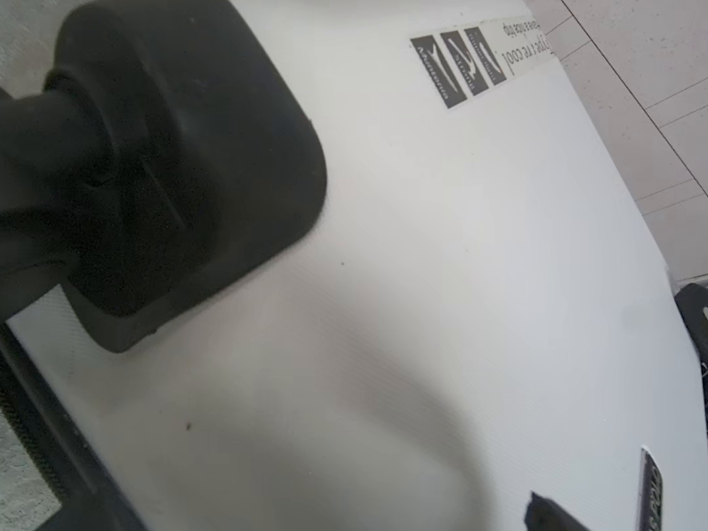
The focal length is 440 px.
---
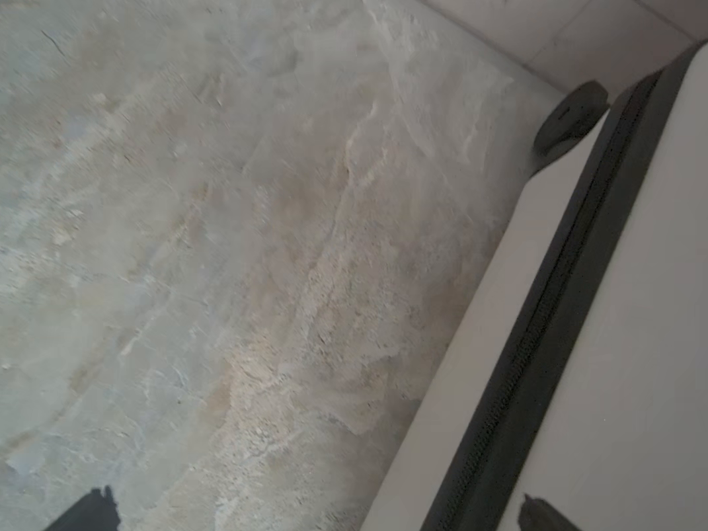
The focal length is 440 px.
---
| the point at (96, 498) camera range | 9 cm |
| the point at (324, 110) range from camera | 32 cm |
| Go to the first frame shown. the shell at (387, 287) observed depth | 11 cm |
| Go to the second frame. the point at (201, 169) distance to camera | 28 cm |
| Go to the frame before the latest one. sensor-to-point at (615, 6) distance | 47 cm |
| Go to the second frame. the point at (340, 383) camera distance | 28 cm |
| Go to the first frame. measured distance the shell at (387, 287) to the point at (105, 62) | 8 cm |
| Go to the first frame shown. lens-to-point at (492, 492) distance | 12 cm |
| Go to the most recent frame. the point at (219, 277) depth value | 27 cm |
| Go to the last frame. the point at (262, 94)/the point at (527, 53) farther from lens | The point at (527, 53) |
